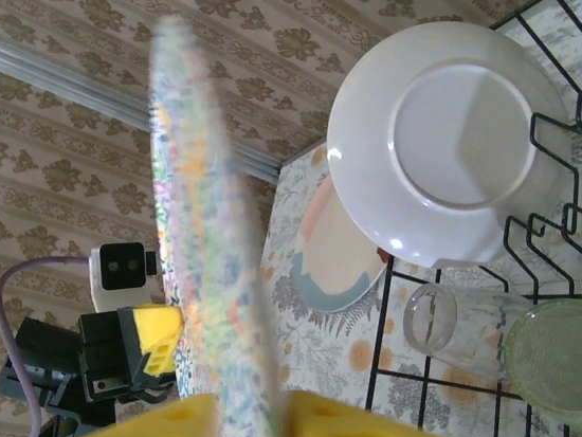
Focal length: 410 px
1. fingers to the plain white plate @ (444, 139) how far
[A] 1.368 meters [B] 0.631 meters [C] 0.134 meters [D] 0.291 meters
[D]
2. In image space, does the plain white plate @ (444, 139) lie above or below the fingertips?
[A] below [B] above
[B]
